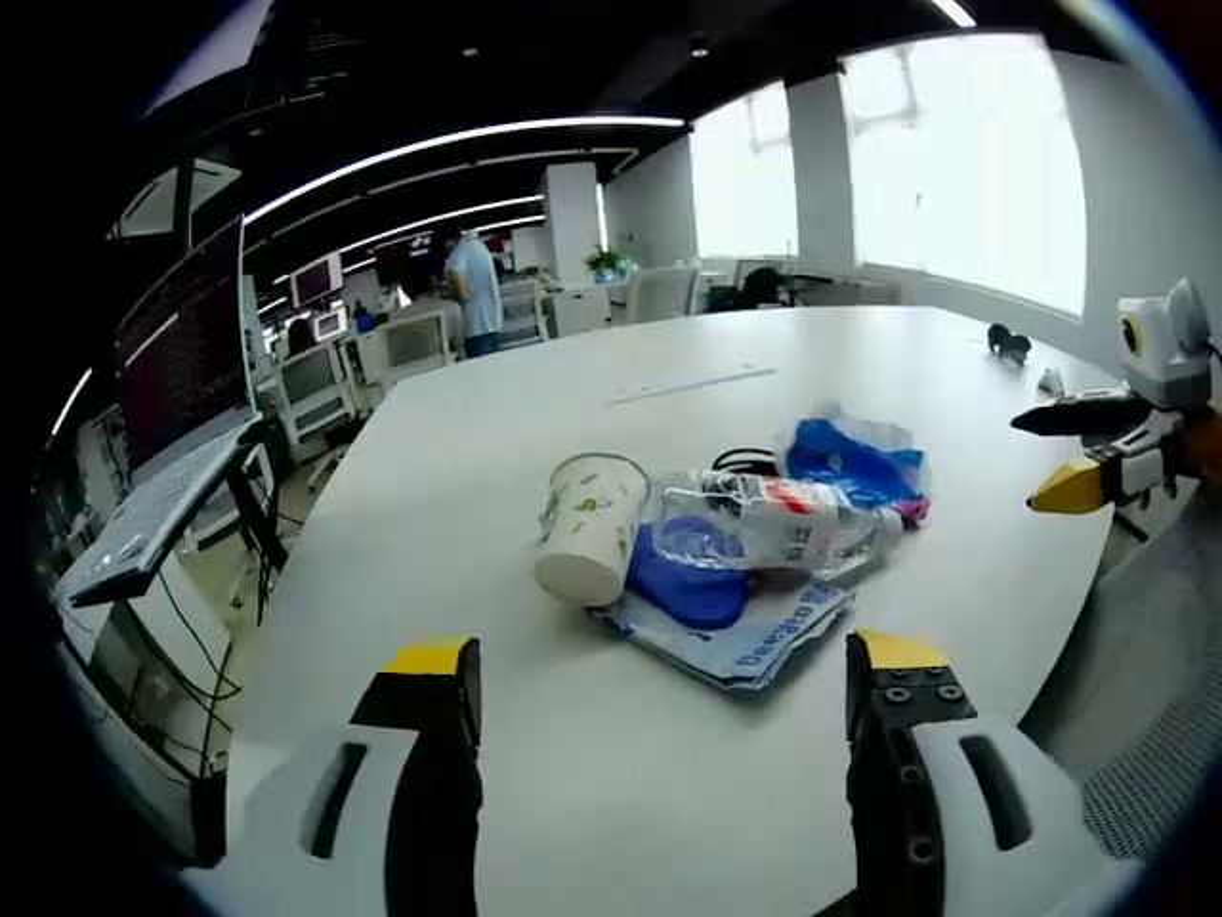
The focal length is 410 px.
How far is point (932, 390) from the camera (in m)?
0.547
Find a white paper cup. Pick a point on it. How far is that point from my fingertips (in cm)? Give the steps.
Where the fingertips would meet: pixel (642, 627), depth ≈ 12.4 cm
White paper cup: pixel (600, 488), depth ≈ 24.5 cm
Ahead = object depth − fingertip depth = 24.5 − 12.4 = 12.1 cm
Right of the fingertips ≈ -2.8 cm
Down from the fingertips ≈ -4.0 cm
Total distance = √(ahead² + right² + down²) = √(12.1² + (-2.8)² + (-4.0)²) = 13.0 cm
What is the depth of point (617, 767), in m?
0.159
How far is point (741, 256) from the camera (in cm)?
360.9
